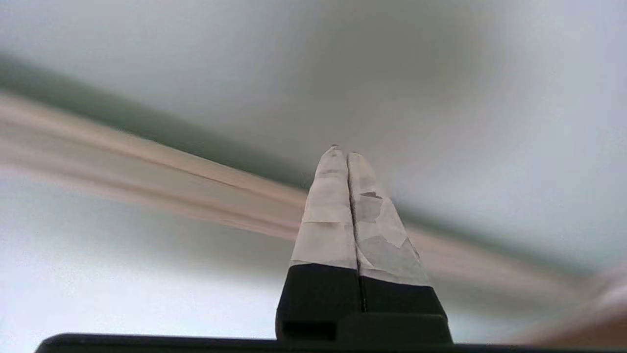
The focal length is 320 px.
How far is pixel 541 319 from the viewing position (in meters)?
0.505

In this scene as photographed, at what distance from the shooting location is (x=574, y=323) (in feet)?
1.853

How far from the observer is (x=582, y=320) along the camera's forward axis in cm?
55.2
